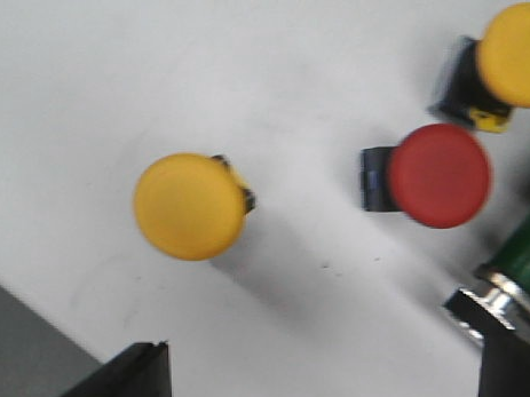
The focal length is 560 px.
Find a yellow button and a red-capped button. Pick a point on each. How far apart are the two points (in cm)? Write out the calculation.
Yellow button: at (528, 56), depth ≈ 21.0 cm
Red-capped button: at (440, 174), depth ≈ 20.5 cm
Gap in the image plane ≈ 5.5 cm
Depth gap = 21.0 − 20.5 = 0.5 cm
Distance = √(gap in the image plane² + depth gap²) = √(5.5² + 0.5²) = 5.5 cm
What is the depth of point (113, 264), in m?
0.269
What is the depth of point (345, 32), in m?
0.272
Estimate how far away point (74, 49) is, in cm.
25.9
